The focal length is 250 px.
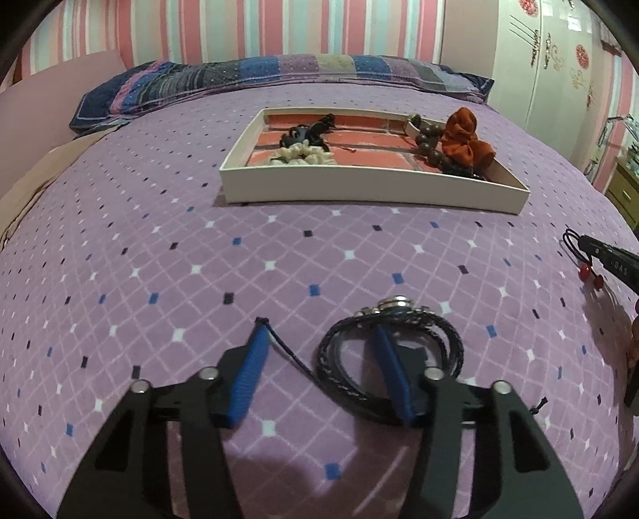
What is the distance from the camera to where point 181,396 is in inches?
2.38

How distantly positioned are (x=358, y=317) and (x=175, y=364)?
0.340ft

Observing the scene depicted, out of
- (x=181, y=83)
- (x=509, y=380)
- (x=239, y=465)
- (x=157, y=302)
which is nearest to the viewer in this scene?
(x=239, y=465)

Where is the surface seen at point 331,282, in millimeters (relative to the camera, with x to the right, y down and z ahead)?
(7, 12, 153)

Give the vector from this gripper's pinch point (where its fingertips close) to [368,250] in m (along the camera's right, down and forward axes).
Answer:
(0.034, -0.043, 0.041)

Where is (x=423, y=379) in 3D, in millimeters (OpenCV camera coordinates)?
(35, 40, 72)

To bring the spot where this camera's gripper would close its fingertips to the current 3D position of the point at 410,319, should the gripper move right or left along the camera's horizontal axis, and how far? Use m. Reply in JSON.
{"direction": "right", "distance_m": 0.048}

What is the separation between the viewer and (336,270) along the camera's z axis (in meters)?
0.159

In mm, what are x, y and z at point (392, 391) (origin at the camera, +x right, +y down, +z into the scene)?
(27, 48, 80)

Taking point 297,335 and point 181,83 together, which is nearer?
point 297,335

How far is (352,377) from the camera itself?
111 millimetres

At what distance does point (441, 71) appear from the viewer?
1.003 m

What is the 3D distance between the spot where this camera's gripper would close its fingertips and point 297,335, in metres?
0.013

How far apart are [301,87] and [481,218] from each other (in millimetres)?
819

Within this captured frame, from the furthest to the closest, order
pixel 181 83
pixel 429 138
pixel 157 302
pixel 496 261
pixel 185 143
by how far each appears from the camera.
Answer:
pixel 181 83 > pixel 185 143 > pixel 429 138 > pixel 496 261 > pixel 157 302

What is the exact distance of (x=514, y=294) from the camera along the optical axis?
0.464 feet

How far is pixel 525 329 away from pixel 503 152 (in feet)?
1.548

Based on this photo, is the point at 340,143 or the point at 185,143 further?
the point at 185,143

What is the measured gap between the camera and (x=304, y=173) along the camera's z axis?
0.192m

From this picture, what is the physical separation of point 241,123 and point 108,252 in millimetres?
353

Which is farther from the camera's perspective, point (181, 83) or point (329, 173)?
point (181, 83)

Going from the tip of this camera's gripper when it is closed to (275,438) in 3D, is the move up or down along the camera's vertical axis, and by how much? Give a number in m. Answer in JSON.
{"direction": "down", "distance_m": 0.047}

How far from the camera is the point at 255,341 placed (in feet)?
0.325

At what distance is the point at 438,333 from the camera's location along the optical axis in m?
0.126

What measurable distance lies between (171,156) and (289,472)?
16.57 inches

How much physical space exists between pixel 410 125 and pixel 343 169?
0.764ft

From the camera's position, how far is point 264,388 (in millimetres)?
108
